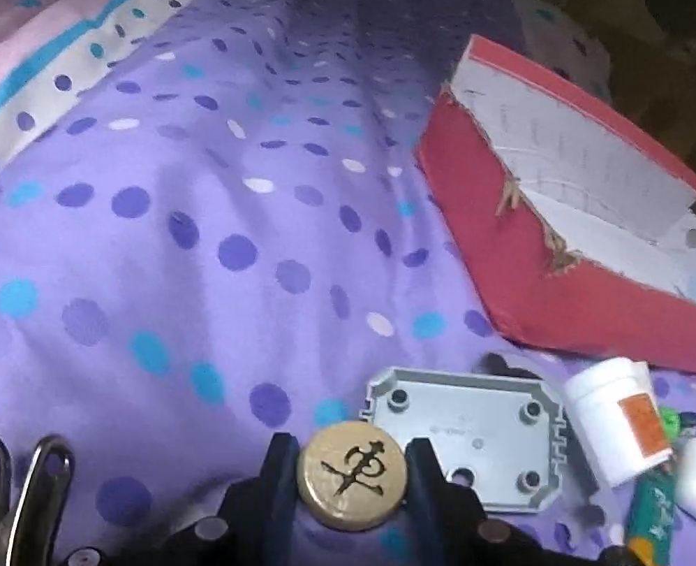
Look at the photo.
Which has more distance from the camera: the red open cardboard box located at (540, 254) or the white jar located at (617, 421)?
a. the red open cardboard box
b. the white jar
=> a
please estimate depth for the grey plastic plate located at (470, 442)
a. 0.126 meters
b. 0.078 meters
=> a
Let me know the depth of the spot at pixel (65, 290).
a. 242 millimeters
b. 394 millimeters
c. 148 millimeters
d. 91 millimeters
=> d
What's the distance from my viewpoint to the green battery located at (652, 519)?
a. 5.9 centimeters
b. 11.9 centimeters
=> b
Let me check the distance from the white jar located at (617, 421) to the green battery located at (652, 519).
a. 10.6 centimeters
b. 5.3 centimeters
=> b
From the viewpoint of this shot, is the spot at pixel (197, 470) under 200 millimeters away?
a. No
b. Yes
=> b
